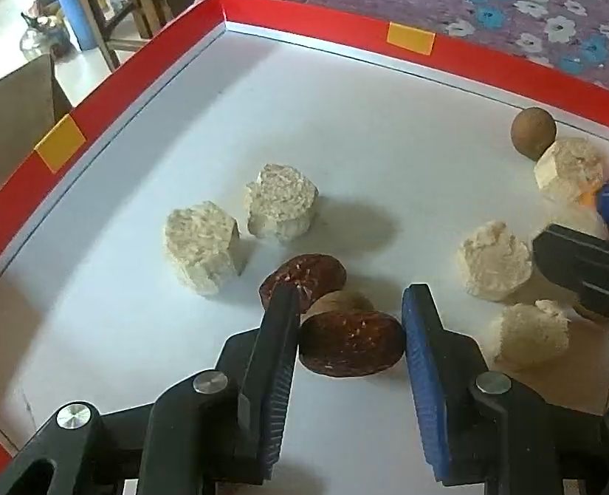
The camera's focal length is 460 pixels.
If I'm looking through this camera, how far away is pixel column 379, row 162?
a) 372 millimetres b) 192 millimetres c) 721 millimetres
b)
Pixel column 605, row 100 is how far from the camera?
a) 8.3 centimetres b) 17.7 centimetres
b)
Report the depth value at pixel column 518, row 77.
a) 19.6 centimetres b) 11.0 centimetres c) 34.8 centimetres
a)
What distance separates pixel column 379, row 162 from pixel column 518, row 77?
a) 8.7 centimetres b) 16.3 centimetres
a)
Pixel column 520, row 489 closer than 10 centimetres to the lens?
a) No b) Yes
b)
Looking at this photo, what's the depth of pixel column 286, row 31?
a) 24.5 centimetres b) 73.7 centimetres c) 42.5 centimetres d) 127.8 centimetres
a)
